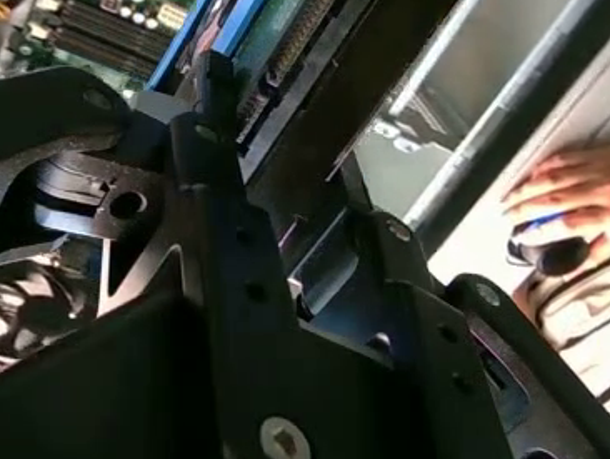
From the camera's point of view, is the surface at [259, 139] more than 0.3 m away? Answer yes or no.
no
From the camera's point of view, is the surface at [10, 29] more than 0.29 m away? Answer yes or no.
yes
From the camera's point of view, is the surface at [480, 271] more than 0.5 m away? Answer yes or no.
yes
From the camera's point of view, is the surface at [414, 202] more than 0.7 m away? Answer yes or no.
no
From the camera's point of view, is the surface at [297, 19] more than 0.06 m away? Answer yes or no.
yes
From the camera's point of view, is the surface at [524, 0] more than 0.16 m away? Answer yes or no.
yes
